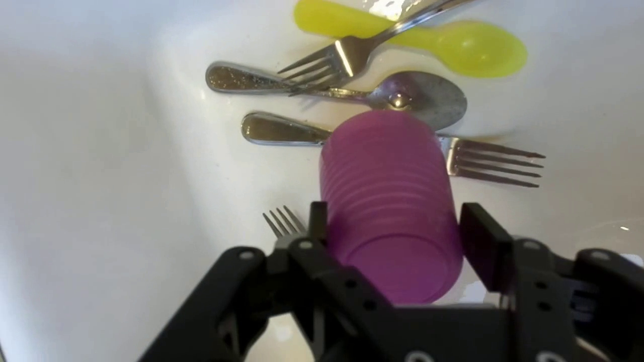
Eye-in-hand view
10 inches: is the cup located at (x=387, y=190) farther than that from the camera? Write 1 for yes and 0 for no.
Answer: 0
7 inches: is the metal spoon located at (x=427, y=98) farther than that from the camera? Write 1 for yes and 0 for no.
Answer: 1
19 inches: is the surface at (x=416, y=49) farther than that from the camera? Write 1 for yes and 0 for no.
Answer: 0
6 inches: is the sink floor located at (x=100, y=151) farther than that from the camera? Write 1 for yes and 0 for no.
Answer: 1
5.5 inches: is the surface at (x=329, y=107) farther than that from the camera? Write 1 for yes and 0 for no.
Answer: 1
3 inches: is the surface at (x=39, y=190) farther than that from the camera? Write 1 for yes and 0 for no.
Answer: 1
